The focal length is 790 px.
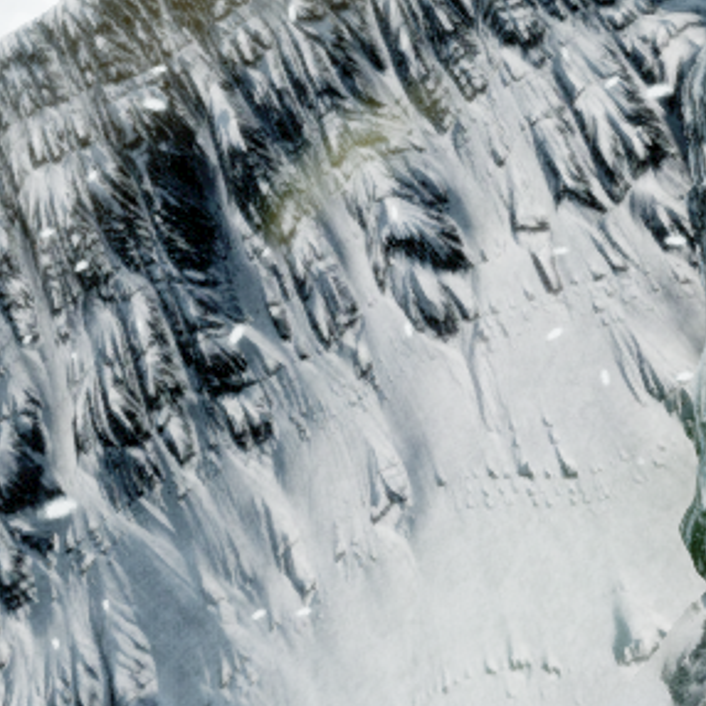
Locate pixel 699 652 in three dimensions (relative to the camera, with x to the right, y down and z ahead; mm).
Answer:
(1531, 1290, 3574)

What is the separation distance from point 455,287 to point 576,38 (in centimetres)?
213

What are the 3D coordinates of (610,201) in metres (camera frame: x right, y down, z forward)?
(1.78, -1.06, 5.22)

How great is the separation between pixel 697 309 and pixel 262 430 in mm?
3046

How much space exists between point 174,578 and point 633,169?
4115 millimetres

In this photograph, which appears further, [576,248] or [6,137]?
[6,137]

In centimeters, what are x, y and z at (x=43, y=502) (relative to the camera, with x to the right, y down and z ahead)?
(-222, 103, 606)

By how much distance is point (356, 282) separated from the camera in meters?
5.94

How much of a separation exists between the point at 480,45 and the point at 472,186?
3.90ft

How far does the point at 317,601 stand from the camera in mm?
5133

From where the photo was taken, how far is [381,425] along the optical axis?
18.0ft

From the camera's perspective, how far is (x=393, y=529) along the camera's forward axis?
16.7 ft

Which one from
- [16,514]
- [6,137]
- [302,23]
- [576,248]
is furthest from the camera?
[6,137]

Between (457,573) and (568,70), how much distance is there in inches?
142

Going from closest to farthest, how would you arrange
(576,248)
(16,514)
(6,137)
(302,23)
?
(576,248)
(16,514)
(302,23)
(6,137)

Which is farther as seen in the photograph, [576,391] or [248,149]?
[248,149]

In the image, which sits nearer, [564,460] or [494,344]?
[564,460]

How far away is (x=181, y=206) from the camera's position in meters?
6.39

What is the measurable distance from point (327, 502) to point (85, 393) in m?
2.07

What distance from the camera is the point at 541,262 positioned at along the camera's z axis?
531 cm

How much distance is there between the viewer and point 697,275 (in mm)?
4811

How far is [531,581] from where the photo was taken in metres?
4.46

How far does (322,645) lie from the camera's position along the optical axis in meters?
4.96
